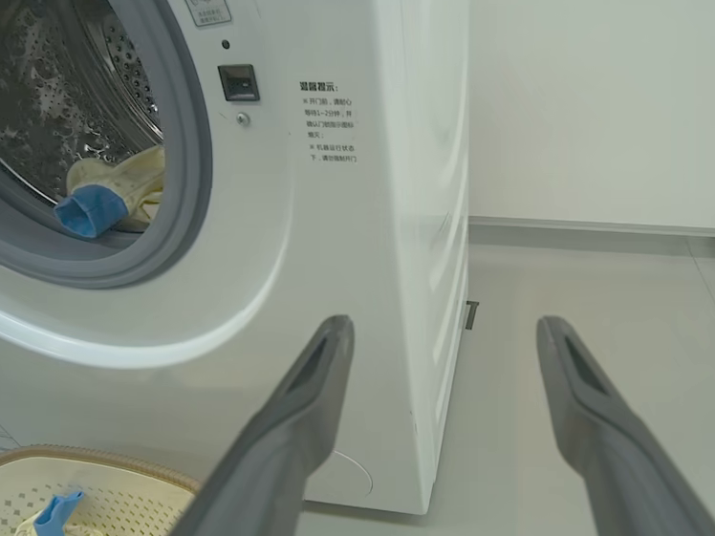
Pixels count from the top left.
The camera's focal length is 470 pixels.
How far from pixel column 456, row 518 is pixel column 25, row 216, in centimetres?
44.9 centimeters
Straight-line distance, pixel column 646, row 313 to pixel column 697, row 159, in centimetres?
25.3 centimeters
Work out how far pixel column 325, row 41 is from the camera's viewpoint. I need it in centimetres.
22.4 centimeters
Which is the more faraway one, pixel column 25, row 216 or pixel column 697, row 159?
pixel column 697, row 159
